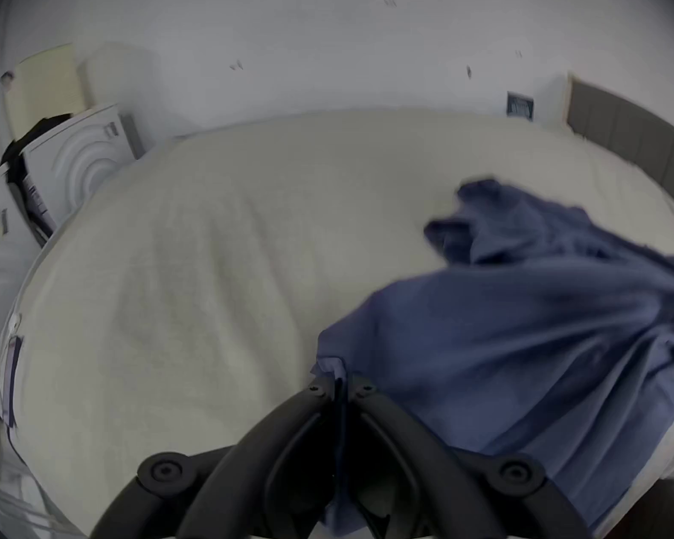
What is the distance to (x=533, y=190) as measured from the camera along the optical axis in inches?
11.17

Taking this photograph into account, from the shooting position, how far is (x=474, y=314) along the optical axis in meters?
0.145

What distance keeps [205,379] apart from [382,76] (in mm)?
1106

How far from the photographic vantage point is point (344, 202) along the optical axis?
0.899 feet

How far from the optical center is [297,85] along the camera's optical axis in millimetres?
800

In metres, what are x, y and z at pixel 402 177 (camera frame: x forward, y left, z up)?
(0.309, -0.090, 0.126)

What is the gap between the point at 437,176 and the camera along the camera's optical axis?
0.310 m

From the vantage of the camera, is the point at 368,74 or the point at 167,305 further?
the point at 368,74

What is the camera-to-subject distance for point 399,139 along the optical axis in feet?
1.431

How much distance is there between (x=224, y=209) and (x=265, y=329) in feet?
0.638

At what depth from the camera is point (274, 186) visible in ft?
1.045

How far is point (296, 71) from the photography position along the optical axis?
76.0cm

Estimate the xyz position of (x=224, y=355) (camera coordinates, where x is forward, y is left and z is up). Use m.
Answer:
(0.156, 0.081, -0.062)

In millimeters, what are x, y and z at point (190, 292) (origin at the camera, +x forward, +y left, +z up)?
(198, 135, -21)

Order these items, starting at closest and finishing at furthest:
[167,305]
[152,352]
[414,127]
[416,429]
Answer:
[416,429] → [152,352] → [167,305] → [414,127]

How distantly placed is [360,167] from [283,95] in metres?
0.798

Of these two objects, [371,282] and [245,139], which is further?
[245,139]

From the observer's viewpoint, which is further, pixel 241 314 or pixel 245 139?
pixel 245 139

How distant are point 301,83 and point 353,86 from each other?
21.2 centimetres

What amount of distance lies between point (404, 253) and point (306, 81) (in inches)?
38.08

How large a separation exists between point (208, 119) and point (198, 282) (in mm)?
1070

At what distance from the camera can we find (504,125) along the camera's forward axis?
0.601 meters

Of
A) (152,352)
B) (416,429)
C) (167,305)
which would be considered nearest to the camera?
(416,429)
